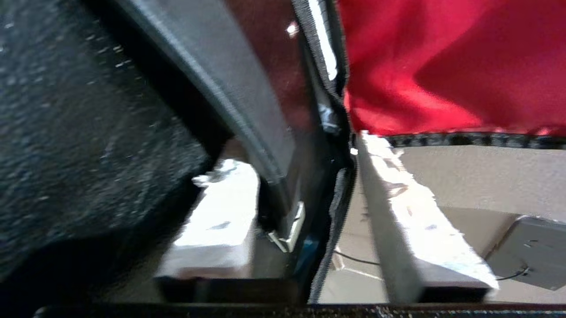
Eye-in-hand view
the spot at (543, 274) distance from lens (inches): 14.5
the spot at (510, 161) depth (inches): 10.0
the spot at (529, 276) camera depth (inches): 15.4
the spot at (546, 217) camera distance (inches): 11.3
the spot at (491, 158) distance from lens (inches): 10.3
